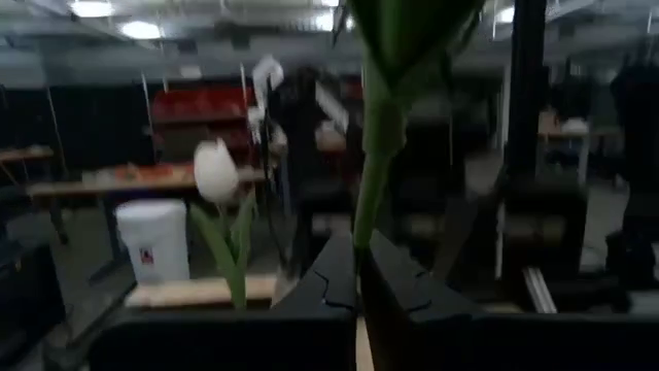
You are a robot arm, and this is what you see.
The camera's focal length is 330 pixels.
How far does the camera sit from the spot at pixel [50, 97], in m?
3.80

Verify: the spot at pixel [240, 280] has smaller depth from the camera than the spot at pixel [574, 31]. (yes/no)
Yes.

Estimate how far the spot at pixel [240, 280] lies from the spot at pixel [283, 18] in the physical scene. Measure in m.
4.68

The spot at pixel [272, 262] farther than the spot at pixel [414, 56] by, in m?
2.74

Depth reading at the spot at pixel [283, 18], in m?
4.32

